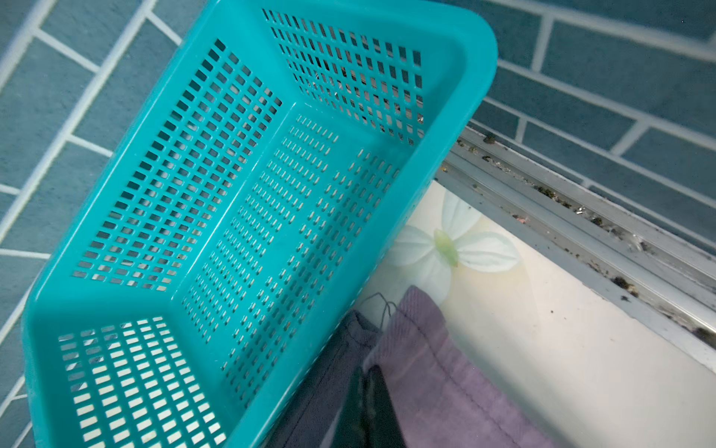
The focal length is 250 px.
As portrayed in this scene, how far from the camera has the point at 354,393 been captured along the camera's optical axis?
78 millimetres

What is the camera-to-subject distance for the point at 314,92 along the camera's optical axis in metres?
0.26

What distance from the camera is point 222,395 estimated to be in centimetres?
24.6

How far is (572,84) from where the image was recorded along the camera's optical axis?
0.15 meters

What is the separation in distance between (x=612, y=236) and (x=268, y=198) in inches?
12.53

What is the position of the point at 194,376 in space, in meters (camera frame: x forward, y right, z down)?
(0.250, -0.165, 0.136)

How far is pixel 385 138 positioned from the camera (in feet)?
0.77

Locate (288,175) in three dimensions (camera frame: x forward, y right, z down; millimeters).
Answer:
(279, -79, -56)

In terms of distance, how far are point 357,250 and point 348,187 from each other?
138 millimetres

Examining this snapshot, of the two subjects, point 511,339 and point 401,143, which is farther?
point 401,143

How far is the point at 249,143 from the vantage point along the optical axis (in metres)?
0.29

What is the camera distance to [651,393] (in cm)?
14.4

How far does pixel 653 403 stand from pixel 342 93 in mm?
287

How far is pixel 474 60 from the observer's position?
115mm

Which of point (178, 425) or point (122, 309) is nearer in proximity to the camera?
point (178, 425)

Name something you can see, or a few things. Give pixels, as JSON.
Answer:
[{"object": "held hem", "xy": [446, 380]}]

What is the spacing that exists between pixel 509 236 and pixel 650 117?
0.09 m

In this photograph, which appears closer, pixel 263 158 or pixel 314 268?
pixel 314 268
